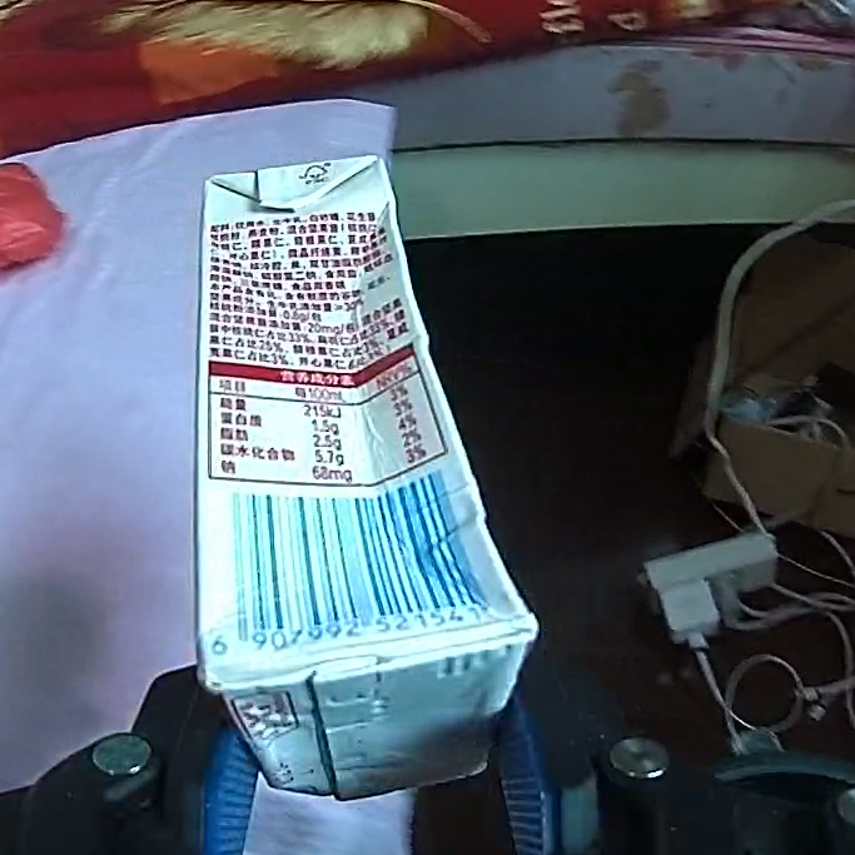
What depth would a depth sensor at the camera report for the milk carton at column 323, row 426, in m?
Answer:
0.104 meters
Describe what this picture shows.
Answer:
A gripper with blue pads holds a white drink carton printed with Chinese text and a barcode, beside a pale cloth, with white cables and a brown box on the dark floor to the right.
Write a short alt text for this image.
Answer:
A printed drink carton held between the jaws of a gripper.
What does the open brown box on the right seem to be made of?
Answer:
Cardboard
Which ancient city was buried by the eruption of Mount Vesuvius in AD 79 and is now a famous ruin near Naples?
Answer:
Pompeii
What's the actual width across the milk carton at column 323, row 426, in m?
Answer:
0.035 meters
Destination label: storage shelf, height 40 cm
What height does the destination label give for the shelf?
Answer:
40 cm
